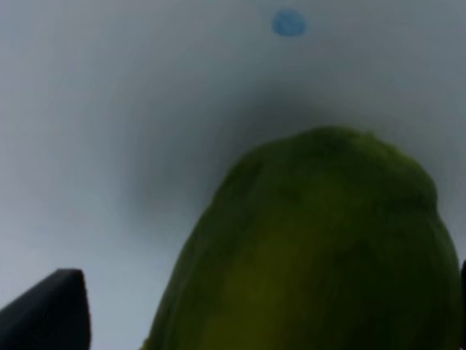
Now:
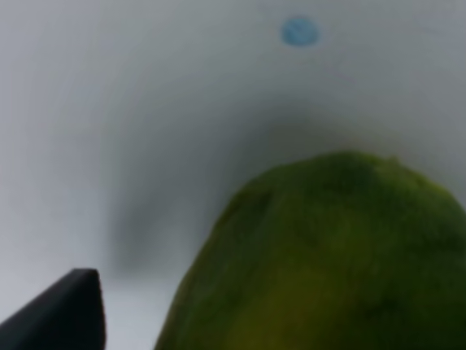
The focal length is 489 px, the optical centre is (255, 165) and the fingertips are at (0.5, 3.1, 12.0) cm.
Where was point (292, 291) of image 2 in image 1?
[277, 245]
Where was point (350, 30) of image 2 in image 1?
[333, 22]
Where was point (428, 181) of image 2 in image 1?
[398, 152]
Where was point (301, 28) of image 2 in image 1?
[290, 20]
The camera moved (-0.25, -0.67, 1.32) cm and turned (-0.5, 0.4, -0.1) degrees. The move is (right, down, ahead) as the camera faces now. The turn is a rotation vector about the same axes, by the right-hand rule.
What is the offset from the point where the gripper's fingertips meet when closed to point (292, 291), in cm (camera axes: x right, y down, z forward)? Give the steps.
Match in image 1: (277, 245)
Lens distortion: small
With the camera's turn undone = (277, 245) rotated by (0.5, -0.4, 0.1) degrees = (273, 241)
Disparity in y = 241 − 291 = -50 px
Pixels from centre = 241 − 165 = 76 px
Depth = (focal length × move down − pixels from centre × move ahead) ÷ disparity = (489 × (-0.67) − 76 × 1.32) ÷ (-50) = (-327.63 − 100.32) ÷ (-50) = -427.95 ÷ (-50) = 8.6 cm
Right of the camera = (x − centre x) × depth ÷ focal length = (292 − 255) × 8.6 ÷ 489 = 0.7 cm
Down from the camera = (y − centre y) × depth ÷ focal length = (291 − 165) × 8.6 ÷ 489 = 2.2 cm
Offset = (right, down, depth) − fingertips = (0.7, 2.2, 8.6) − (0.5, 3.1, 12.0) = (0.2, -0.9, -3.4) cm
If I closed now, would that point be between the fingertips? no
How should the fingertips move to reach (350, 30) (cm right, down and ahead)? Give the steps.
Match in image 1: (333, 22)
Lens distortion: small
With the camera's turn undone = (333, 22) rotated by (0.5, -0.4, 0.1) degrees = (330, 18)
Disparity in x = 330 − 350 = -20 px
Pixels from centre = 330 − 255 = 75 px
Depth = (focal length × move right − pixels from centre × move ahead) ÷ disparity = (489 × (-0.25) − 75 × 1.32) ÷ (-20) = (-122.25 − 99) ÷ (-20) = -221.25 ÷ (-20) = 11.1 cm
Right of the camera = (x − centre x) × depth ÷ focal length = (350 − 255) × 11.1 ÷ 489 = 2.2 cm
Down from the camera = (y − centre y) × depth ÷ focal length = (30 − 165) × 11.1 ÷ 489 = -3.1 cm
Offset = (right, down, depth) − fingertips = (2.2, -3.1, 11.1) − (0.5, 3.1, 12.0) = (1.7, -6.2, -0.9) cm
If I closed now, would that point be between the fingertips? no
